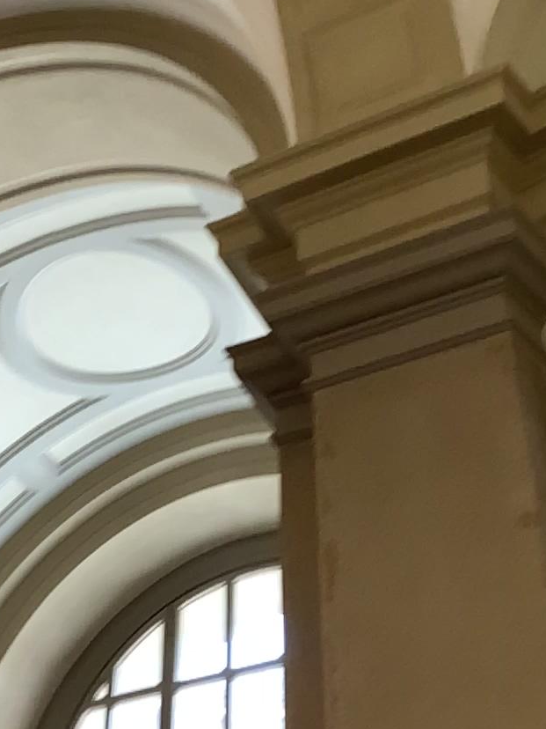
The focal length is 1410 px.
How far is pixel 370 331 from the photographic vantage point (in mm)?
3675

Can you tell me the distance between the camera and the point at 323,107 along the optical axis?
4.38 m

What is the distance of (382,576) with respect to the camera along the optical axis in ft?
10.6

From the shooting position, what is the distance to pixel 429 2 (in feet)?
14.0

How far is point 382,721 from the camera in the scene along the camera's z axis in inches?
119

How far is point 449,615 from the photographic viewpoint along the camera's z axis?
3.09m

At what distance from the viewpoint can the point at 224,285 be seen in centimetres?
451

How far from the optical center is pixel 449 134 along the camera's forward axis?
13.0 ft

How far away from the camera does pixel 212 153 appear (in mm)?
4771
